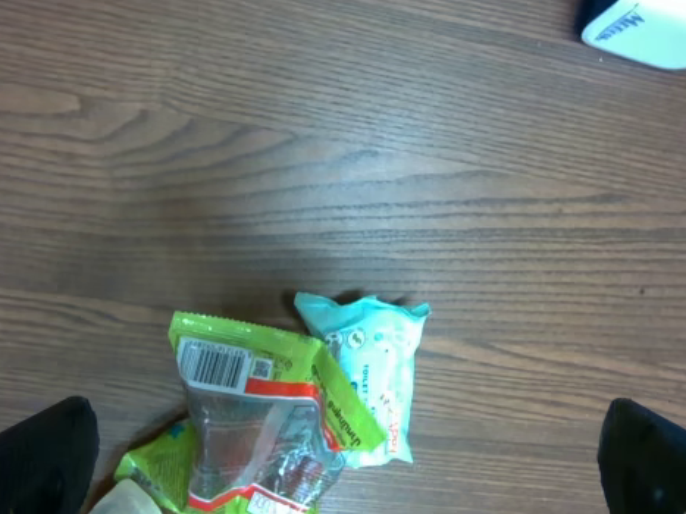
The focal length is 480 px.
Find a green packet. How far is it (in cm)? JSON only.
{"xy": [278, 414], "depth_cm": 25.9}
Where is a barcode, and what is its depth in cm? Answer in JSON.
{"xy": [213, 363], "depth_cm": 24.4}
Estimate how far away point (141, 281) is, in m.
0.304
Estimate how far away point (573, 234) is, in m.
0.342
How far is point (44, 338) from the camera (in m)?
0.300
